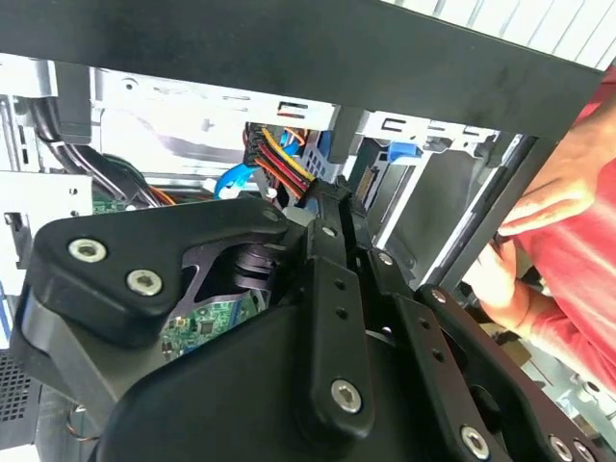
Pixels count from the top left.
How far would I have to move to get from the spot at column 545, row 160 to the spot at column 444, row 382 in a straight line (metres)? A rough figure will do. 0.18 m
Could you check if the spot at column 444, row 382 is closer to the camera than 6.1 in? Yes
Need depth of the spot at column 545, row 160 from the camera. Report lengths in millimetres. 208 mm
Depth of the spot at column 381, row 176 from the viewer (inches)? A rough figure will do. 8 in
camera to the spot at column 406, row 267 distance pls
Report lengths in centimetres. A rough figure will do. 30 cm
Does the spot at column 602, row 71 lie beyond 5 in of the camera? Yes
